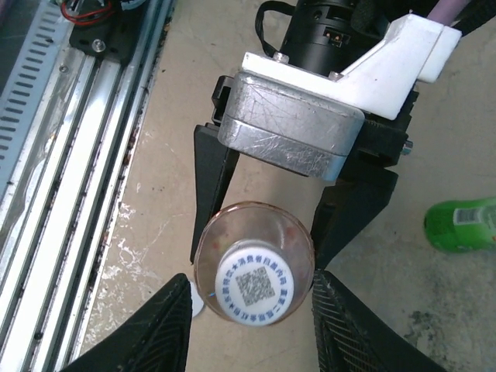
[request] Out of the green bottle near (459,226) and the white cap near (253,279), which is closer to the end effector? Return JSON.
[reply] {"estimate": "white cap"}
